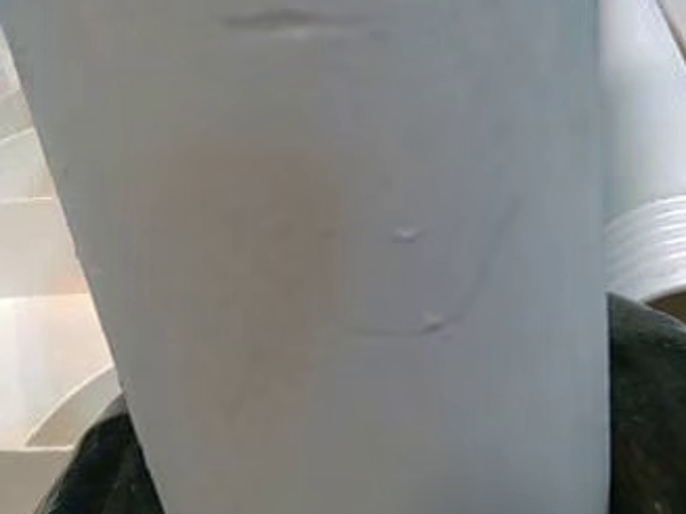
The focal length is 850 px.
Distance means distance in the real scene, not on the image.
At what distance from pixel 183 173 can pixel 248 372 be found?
0.044 ft

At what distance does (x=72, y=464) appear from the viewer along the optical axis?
0.07 meters

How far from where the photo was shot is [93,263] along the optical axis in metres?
0.06

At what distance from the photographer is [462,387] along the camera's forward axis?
56mm

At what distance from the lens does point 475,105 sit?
2.06 inches

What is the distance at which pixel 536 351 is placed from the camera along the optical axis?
0.06 metres

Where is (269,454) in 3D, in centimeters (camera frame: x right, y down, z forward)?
(-0.5, 1.3, 5.6)

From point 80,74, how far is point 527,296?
0.03 metres

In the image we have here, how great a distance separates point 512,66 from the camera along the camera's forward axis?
2.08 inches

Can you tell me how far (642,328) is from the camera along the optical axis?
0.247 ft

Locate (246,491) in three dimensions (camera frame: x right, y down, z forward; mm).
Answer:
(-7, 16, 58)

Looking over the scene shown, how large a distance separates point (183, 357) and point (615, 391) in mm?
36

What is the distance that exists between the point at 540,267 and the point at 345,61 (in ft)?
0.06

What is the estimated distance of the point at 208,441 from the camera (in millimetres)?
57

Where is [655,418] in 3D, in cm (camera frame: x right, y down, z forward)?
(2.4, 1.2, 6.6)

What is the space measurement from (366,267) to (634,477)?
0.03 metres

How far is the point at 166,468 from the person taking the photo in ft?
0.20
